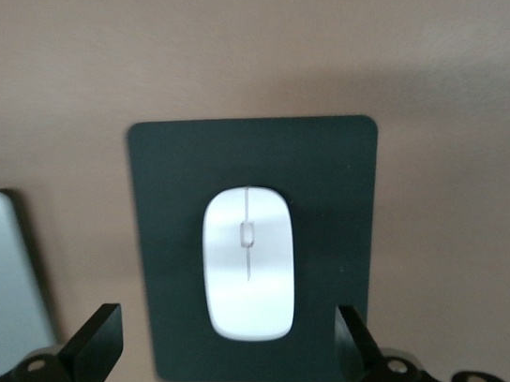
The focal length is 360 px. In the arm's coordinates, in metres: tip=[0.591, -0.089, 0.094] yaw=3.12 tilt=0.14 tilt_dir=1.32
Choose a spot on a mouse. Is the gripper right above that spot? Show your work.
Mouse: pixel (248, 264)
Where the gripper would land: (239, 258)
Offset right in the picture ≈ 0.006 m
Offset up in the picture ≈ -0.005 m
Picture right, in the arm's axes = (cos(yaw), sin(yaw)) = (cos(3.12), sin(3.12)) = (-1.000, 0.022)
Picture up, in the arm's axes = (-sin(yaw), cos(yaw)) = (-0.022, -1.000)
Move = offset right * picture right + offset up * picture up = 0.006 * (-1.000, 0.022) + (-0.005) * (-0.022, -1.000) = (-0.006, 0.005) m
New position = tip + move = (0.591, -0.089) + (-0.006, 0.005) = (0.585, -0.084) m
Distance to move = sqrt((-0.006)^2 + 0.005^2) = 0.008 m
Lined up (within 0.02 m)? 0.008 < 0.02, so yes
